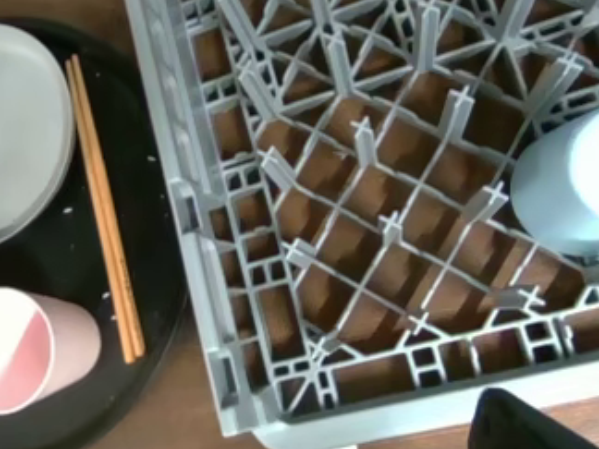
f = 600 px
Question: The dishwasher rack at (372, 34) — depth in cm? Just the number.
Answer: 41.3

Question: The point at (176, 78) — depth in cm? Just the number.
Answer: 38.0

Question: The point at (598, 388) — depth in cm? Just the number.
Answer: 36.6

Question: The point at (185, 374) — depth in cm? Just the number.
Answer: 42.3

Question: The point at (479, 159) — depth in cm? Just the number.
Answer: 40.3

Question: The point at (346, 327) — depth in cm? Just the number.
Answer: 40.2

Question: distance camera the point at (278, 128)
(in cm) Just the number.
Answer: 42.2

